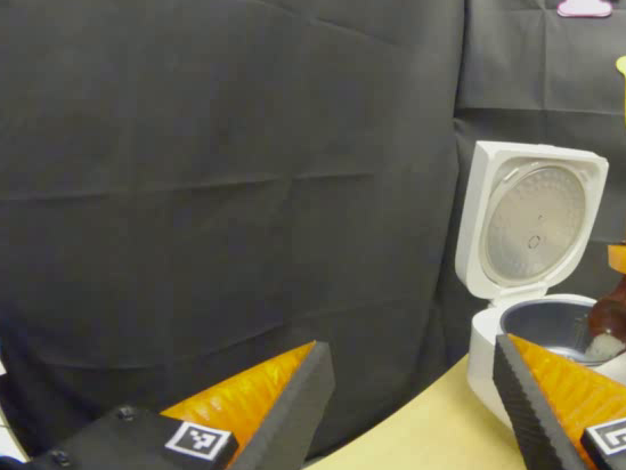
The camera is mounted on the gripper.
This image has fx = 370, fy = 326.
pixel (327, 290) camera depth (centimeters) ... 98
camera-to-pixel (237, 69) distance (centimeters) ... 68
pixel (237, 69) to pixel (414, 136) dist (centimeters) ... 61
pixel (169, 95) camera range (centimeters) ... 61
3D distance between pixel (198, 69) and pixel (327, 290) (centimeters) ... 69
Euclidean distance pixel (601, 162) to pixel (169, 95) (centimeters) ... 79
